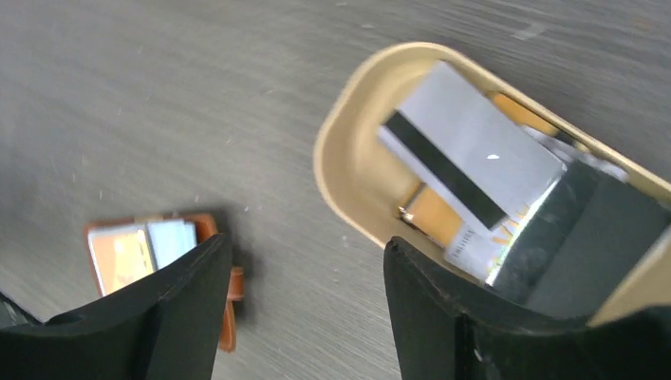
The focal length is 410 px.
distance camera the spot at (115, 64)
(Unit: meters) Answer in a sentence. The spot at (115, 64) lies at roughly 0.316 m from the camera.
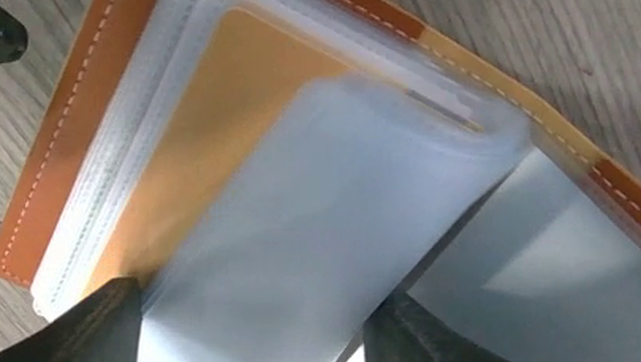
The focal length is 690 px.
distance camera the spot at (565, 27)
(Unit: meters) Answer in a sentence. The spot at (565, 27) lies at roughly 0.134 m from the camera.
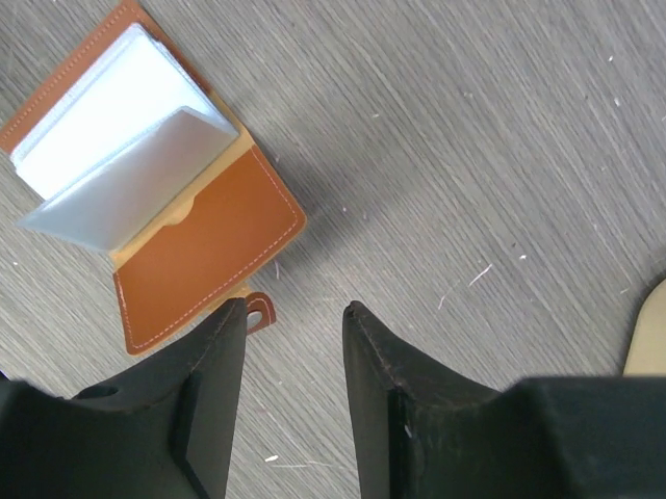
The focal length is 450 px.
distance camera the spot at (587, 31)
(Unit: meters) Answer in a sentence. The spot at (587, 31) lies at roughly 0.230 m from the camera.
